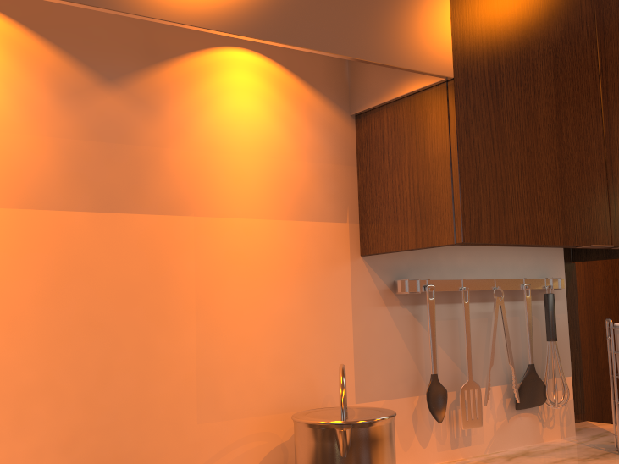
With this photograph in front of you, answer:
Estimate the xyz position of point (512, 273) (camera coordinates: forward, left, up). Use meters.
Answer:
(1.85, -0.50, -0.10)

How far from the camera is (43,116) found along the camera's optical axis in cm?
126

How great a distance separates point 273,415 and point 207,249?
0.34 meters

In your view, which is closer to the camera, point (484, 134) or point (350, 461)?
point (350, 461)

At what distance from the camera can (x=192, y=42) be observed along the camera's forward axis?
143 cm

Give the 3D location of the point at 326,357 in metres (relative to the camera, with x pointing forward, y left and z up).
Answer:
(1.52, -0.03, -0.25)

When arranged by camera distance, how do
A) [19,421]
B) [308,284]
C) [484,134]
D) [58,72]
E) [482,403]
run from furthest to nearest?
[482,403] → [308,284] → [484,134] → [58,72] → [19,421]

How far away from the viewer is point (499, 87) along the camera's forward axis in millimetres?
1439

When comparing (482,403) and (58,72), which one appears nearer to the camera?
(58,72)

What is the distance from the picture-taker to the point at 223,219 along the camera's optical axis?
1.43 meters

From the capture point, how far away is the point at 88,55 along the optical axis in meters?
1.32

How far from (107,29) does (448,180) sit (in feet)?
2.20

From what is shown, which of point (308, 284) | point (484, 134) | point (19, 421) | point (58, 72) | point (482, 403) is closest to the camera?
point (19, 421)

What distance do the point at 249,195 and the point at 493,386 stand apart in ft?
2.53

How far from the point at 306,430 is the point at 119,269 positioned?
42 cm

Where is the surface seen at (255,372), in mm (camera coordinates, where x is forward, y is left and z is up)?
(1433, 103, -266)

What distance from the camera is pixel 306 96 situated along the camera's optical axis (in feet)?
5.12

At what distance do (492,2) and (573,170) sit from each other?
38cm

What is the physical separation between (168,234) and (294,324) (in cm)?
31

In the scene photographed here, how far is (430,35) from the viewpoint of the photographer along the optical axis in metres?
1.35

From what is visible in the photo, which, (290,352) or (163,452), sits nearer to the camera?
(163,452)

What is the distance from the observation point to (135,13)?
1.04 meters

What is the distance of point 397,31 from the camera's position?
1.30 m
